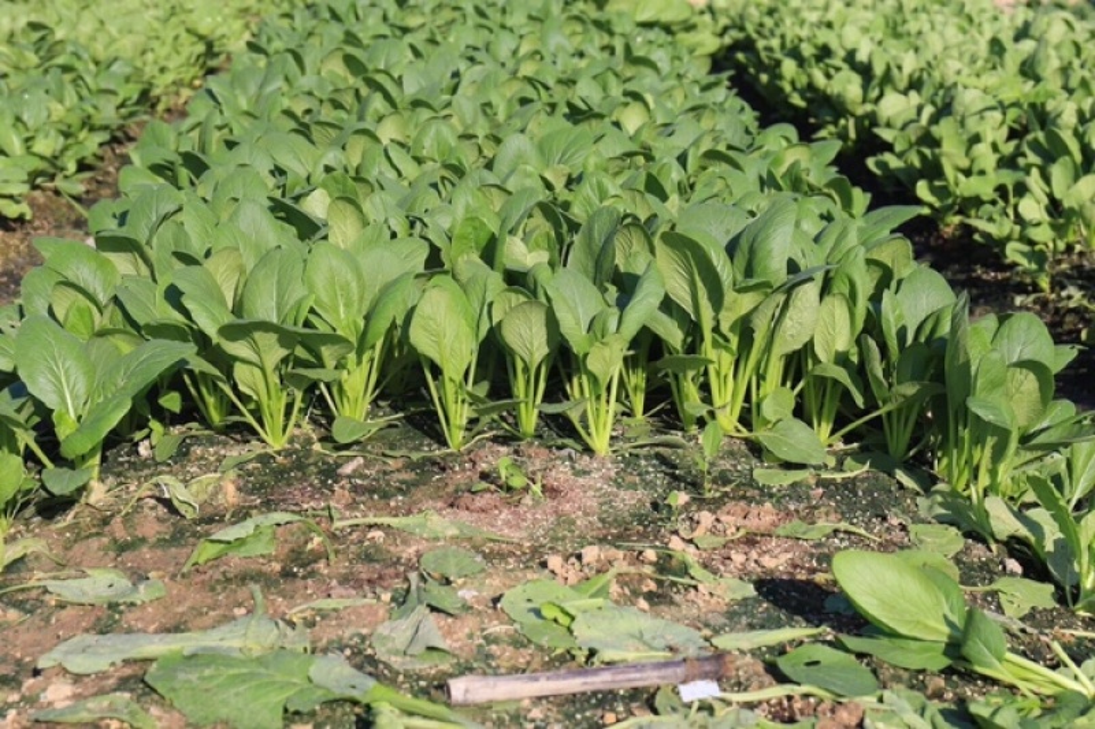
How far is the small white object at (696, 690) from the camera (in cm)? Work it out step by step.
Edges: (678, 694), (719, 686)
True size ≈ 7.6 cm
Size in pixels = √((719 − 678)² + (694 − 686)²) = 42 px
Focal length ≈ 1260 px
Depth = focal length × true size ÷ size in pixels = 1260 × 7.6 ÷ 42 = 228.0 cm
